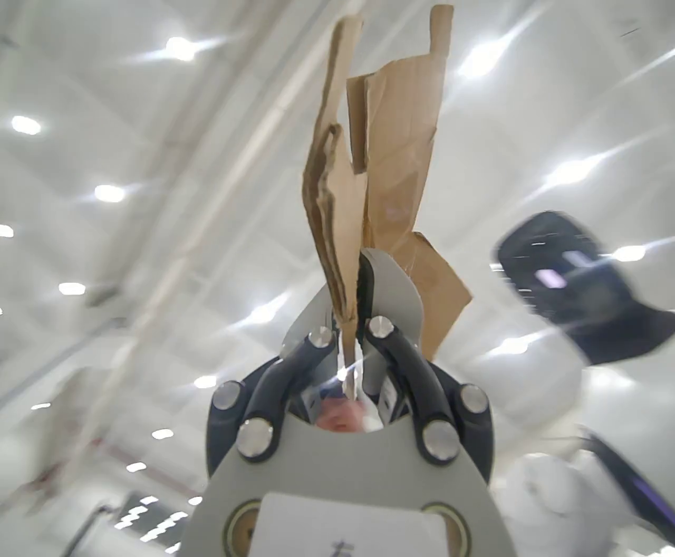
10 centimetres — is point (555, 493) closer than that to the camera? No
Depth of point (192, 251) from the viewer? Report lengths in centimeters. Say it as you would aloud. Three hundred fifty-seven centimetres
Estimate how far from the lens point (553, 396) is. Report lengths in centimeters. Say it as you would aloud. Three hundred ninety-five centimetres
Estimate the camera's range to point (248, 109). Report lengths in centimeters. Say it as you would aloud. Three hundred one centimetres
